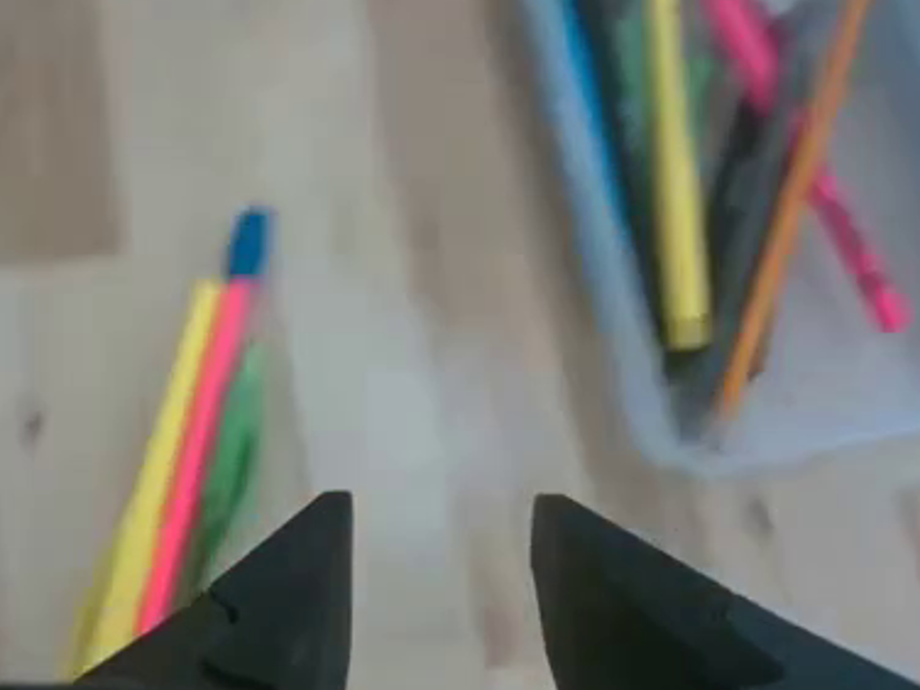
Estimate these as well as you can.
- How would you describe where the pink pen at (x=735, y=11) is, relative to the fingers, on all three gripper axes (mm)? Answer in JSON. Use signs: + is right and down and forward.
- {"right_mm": 113, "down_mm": -80, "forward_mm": 199}
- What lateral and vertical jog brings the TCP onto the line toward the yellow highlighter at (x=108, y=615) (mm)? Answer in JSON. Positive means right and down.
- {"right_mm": -83, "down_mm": 82}
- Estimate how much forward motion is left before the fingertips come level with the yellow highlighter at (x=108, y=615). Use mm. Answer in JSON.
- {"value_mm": 88}
